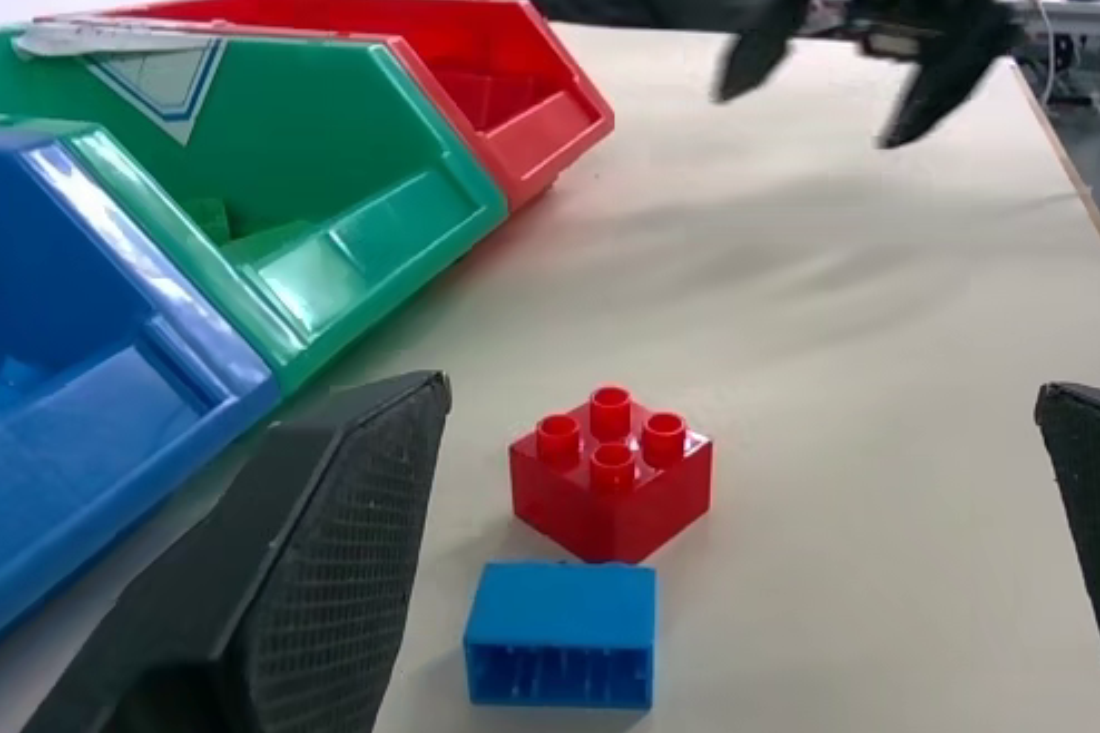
grip width for the blue block located at (560,633) = 3.1cm.
the blue block located at (560,633) depth estimate = 14.7cm.
the red block located at (609,473) est. width = 4.0cm.
dist the blue block located at (560,633) to the red block located at (609,473) = 3.9cm.
